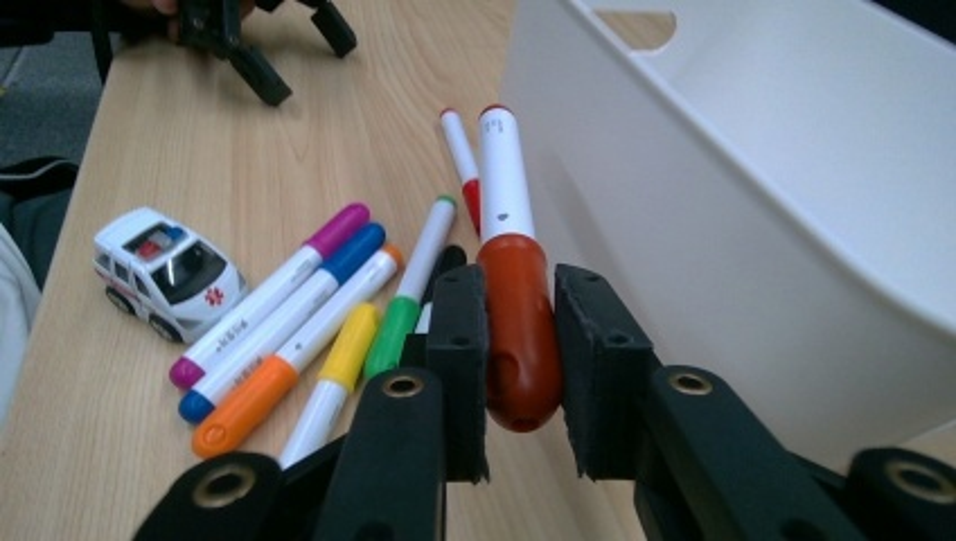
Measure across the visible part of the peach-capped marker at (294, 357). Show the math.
Actual span ≈ 13.2 cm
Endpoints: (200, 453), (400, 252)
Span in pixels = sqrt((400 - 200)^2 + (453 - 252)^2) = 284 px
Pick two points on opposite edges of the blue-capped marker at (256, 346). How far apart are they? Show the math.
Actual span ≈ 13.2 cm
Endpoints: (182, 417), (382, 228)
Span in pixels = sqrt((382 - 182)^2 + (417 - 228)^2) = 275 px
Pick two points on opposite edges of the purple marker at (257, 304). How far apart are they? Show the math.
Actual span ≈ 12.9 cm
Endpoints: (175, 384), (359, 206)
Span in pixels = sqrt((359 - 175)^2 + (384 - 206)^2) = 256 px
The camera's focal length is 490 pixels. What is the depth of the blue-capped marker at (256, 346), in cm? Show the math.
Distance from the camera = focal length * actual span / span in pixels = 490 * 13.2 / 275 = 23.5 cm
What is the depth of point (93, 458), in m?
0.190
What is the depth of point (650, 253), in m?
0.173
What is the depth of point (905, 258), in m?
0.251
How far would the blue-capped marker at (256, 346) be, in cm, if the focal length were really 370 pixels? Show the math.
Distance from the camera = focal length * actual span / span in pixels = 370 * 13.2 / 275 = 17.8 cm
